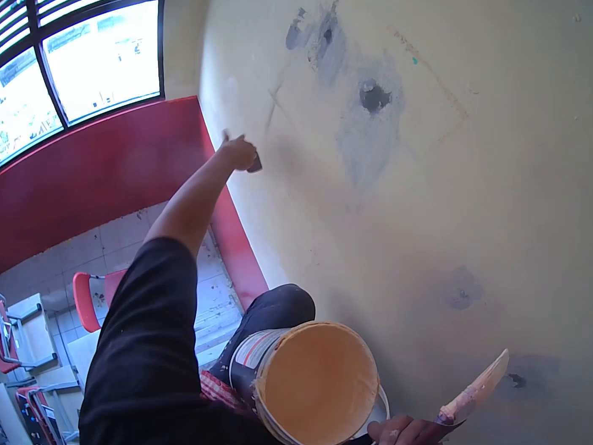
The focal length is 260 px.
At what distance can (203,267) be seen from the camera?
7.840 ft

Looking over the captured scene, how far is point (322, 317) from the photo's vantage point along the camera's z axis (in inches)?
28.39

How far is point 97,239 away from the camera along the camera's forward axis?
202.7cm

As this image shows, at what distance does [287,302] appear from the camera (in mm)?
502

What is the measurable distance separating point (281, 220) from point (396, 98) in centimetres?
53.9

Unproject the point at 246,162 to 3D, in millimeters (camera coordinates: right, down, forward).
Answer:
(-112, -134, 564)

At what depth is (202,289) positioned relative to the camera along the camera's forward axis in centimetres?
230.4

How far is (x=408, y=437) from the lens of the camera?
15.8 centimetres

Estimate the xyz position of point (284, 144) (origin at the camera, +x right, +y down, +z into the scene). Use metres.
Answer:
(-0.032, -0.196, 0.633)

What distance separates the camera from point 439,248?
1.020 feet

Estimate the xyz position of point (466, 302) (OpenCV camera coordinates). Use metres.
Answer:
(0.228, 0.107, 0.285)

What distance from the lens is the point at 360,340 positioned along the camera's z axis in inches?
12.84

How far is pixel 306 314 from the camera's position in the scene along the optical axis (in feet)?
1.753
